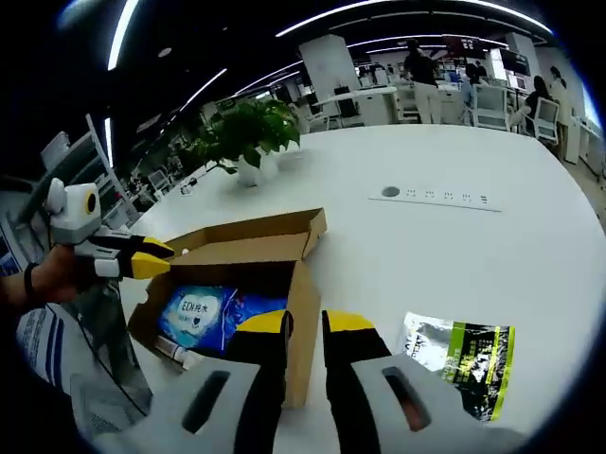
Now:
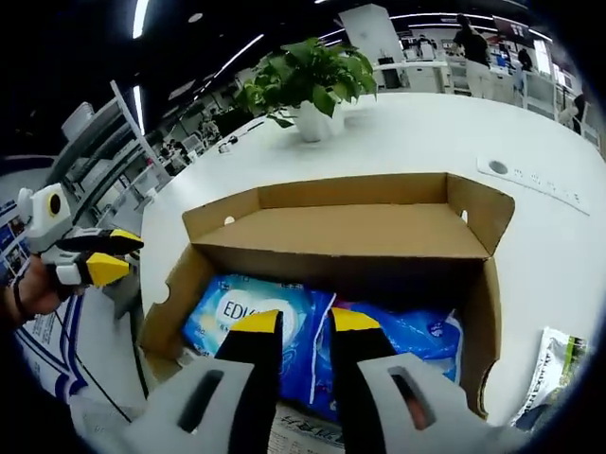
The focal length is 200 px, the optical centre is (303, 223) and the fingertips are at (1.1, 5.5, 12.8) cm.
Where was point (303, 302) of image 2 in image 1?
[221, 295]
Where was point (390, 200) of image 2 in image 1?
[284, 232]
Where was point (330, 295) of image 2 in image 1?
[234, 289]
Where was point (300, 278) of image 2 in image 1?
[220, 281]
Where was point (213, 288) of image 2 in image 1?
[175, 295]
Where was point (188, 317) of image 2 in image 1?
[160, 312]
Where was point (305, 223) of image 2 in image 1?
[226, 251]
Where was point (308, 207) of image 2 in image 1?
[236, 240]
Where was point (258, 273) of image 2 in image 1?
[200, 282]
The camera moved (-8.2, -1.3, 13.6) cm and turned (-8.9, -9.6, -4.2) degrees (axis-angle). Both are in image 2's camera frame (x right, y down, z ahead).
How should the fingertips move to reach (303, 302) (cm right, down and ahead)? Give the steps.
In image 1: (221, 295)
Lens distortion: too large to triangulate
Estimated depth ≈ 16.8 cm
Right of the camera ≈ -0.1 cm
Down from the camera ≈ 7.0 cm
From the fingertips = (right, down, depth) - fingertips = (-0.1, 7.0, 16.8) - (1.1, 5.5, 12.8) = (-1.2, 1.5, 4.0) cm
Would closing now pinch that exact spot? no
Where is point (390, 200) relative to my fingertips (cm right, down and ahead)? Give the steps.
In image 1: (284, 232)
Lens distortion: too large to triangulate
Estimated depth ≈ 24.1 cm
Right of the camera ≈ 11.3 cm
Down from the camera ≈ -2.9 cm
From the fingertips = (right, down, depth) - fingertips = (11.3, -2.9, 24.1) - (1.1, 5.5, 12.8) = (10.2, -8.4, 11.3) cm
Would closing now pinch that exact spot? no
